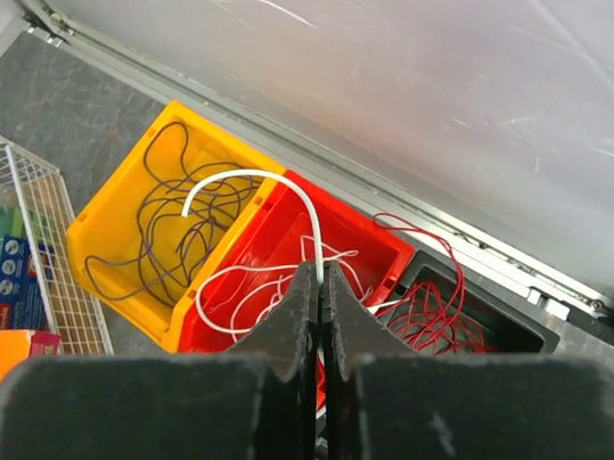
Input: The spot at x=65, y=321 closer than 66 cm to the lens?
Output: Yes
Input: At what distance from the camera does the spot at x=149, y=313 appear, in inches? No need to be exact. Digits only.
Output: 15
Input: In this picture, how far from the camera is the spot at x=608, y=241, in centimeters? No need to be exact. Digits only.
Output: 33
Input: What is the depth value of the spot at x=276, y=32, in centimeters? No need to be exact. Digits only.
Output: 31
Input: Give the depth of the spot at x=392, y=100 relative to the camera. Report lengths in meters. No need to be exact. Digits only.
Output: 0.32
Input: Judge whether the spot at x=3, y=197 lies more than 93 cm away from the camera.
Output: No
